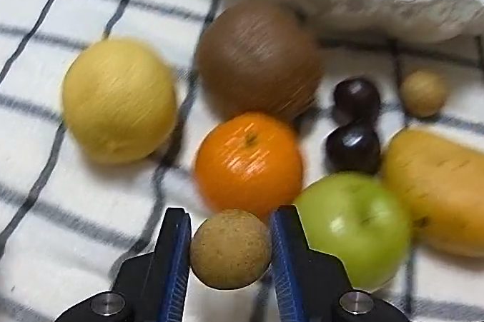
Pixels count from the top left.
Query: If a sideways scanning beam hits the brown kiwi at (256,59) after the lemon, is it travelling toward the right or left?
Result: right
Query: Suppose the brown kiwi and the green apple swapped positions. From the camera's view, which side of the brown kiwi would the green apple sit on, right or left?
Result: left
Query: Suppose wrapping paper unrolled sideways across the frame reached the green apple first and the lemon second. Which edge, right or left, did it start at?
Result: right
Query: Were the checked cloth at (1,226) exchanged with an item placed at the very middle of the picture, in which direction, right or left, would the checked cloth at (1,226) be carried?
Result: right
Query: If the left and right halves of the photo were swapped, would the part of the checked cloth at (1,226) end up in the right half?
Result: yes
